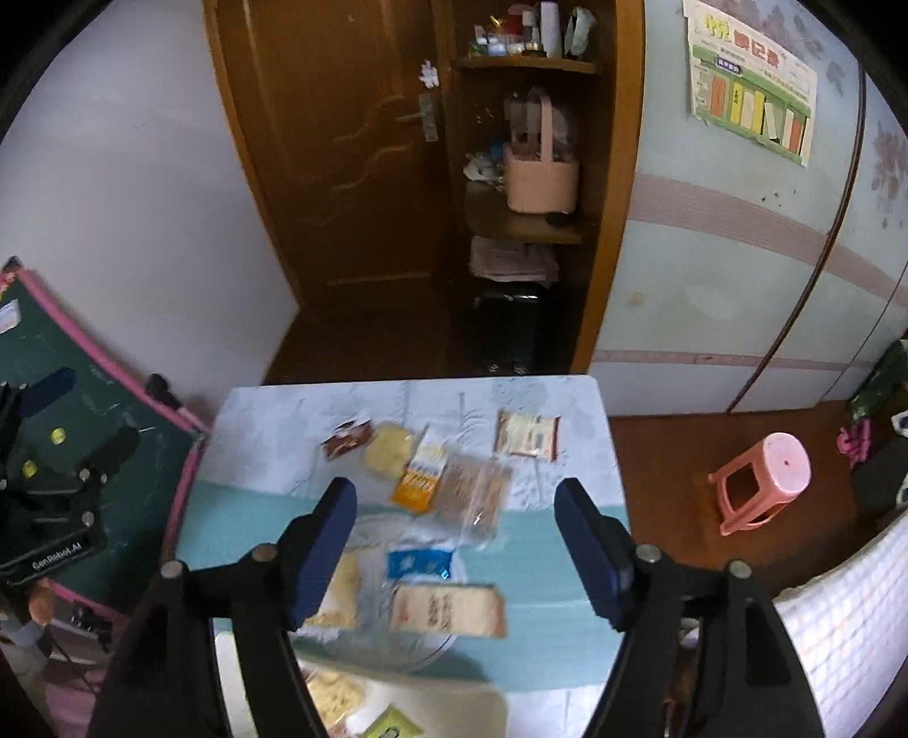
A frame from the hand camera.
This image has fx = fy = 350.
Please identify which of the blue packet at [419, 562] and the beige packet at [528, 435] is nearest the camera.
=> blue packet
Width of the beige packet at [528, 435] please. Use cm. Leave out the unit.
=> 8.5
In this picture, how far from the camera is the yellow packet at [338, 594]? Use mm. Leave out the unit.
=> 334
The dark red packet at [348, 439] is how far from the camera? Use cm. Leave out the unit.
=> 47.9
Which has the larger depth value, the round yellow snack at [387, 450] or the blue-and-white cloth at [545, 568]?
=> round yellow snack
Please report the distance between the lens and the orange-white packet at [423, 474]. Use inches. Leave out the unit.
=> 16.9
